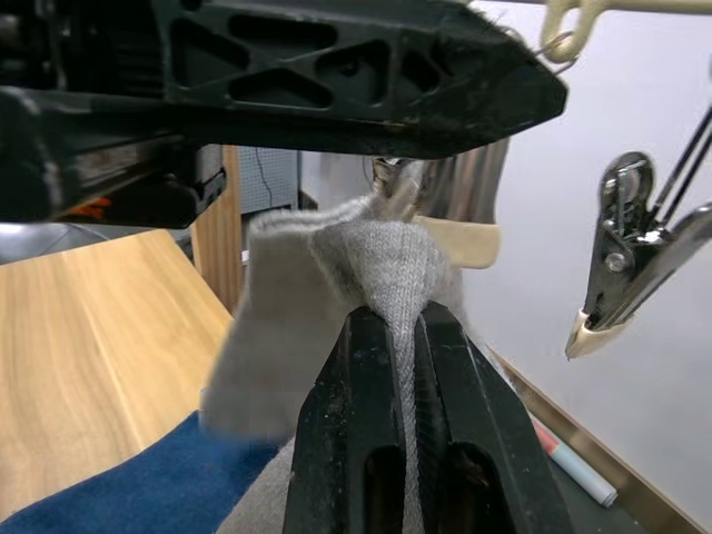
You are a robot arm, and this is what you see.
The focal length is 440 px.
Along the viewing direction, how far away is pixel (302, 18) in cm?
6.3
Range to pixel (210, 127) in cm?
7.1
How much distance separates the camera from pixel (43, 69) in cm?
6.7
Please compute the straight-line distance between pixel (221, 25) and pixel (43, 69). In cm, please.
3.1
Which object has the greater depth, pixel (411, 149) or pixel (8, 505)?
pixel (8, 505)
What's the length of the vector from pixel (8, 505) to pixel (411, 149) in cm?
28.7
